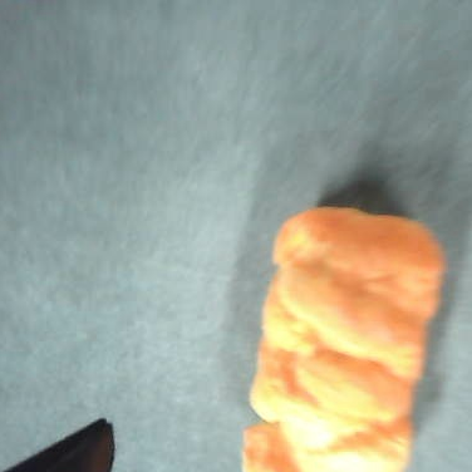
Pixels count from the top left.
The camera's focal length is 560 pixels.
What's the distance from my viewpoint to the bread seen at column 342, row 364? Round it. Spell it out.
Nineteen centimetres

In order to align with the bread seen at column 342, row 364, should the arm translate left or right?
Right

